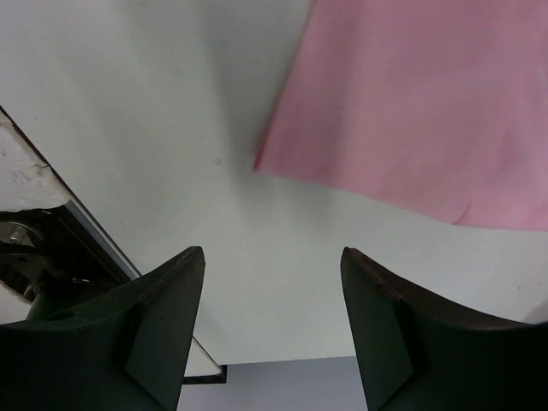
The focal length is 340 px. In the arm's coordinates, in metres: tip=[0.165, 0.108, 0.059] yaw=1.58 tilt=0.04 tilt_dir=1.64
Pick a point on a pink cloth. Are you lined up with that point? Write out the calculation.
Pink cloth: pixel (413, 104)
Going straight down, the gripper lands at: (268, 163)
Offset right in the image ≈ 0.070 m
Offset up in the image ≈ 0.034 m
Image right, in the arm's axes = (cos(yaw), sin(yaw)) = (cos(1.58), sin(1.58)) = (-0.009, 1.000)
Image up, in the arm's axes = (-sin(yaw), cos(yaw)) = (-1.000, -0.009)
Move = offset right * image right + offset up * image up = 0.070 * (-0.009, 1.000) + 0.034 * (-1.000, -0.009) = (-0.035, 0.070) m
Goal = tip + move = (0.165, 0.108) + (-0.035, 0.070) = (0.130, 0.178) m
Length of the move = sqrt((-0.035)^2 + 0.070^2) = 0.078 m
Lined up (within 0.02 m)? 0.078 >= 0.02, so no
